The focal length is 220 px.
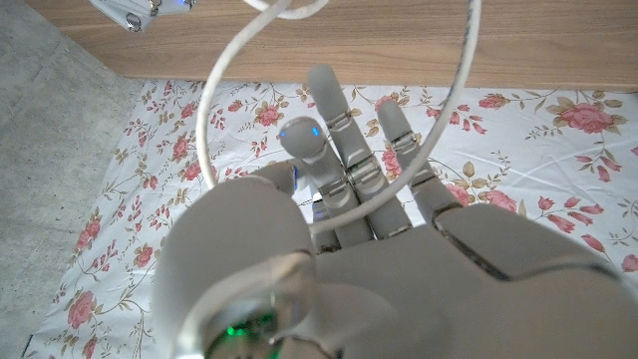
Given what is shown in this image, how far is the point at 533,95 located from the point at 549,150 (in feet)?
0.34

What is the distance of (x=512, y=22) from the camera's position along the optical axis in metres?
0.32

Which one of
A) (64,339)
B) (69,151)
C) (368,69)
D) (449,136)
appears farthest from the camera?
(69,151)

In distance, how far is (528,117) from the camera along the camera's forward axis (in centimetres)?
37.9

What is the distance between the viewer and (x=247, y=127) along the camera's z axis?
572 mm

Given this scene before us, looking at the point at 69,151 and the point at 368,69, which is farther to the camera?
the point at 69,151

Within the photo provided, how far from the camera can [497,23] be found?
32.2cm

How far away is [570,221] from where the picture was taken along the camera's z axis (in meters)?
0.31

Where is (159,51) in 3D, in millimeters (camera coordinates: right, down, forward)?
(-415, -330, 593)

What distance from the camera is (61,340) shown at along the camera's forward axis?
53.8 centimetres

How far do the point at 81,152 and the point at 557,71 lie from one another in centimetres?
119.9

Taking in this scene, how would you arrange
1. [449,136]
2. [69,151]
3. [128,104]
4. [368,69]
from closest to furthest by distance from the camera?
[449,136] → [368,69] → [69,151] → [128,104]

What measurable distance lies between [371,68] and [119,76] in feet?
2.85

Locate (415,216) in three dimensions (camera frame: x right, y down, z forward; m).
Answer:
(0.166, 0.047, 0.368)

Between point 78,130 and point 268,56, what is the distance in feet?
2.24

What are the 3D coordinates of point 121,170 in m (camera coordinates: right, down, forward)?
(-0.605, -0.045, 0.693)

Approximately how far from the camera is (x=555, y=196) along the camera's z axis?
1.063 feet

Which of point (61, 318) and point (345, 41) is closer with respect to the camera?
point (345, 41)

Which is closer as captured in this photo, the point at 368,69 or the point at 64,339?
the point at 368,69

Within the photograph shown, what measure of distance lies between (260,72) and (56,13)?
21.49 inches

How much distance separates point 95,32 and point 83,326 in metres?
0.69

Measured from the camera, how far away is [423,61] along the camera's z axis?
1.331 feet

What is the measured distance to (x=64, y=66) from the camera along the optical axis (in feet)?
2.16
